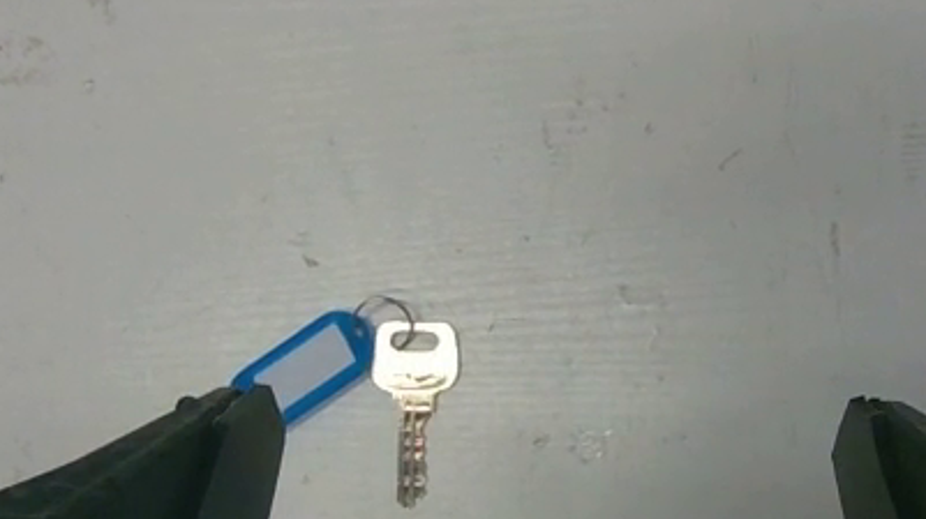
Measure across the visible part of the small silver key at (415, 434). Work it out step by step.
Physical size: about 5.1 cm
Edge pixels: (415, 324), (415, 501)
Size in the image = 501 - 324 = 177 px
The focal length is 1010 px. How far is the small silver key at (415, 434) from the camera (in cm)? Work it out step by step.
Distance from the camera = focal length * physical size / size in the image = 1010 * 5.1 / 177 = 29.1 cm
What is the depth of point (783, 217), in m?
0.288
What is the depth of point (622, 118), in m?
0.295
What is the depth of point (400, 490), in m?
0.288
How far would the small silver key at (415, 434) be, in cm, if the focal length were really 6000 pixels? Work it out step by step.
Distance from the camera = focal length * physical size / size in the image = 6000 * 5.1 / 177 = 172.9 cm
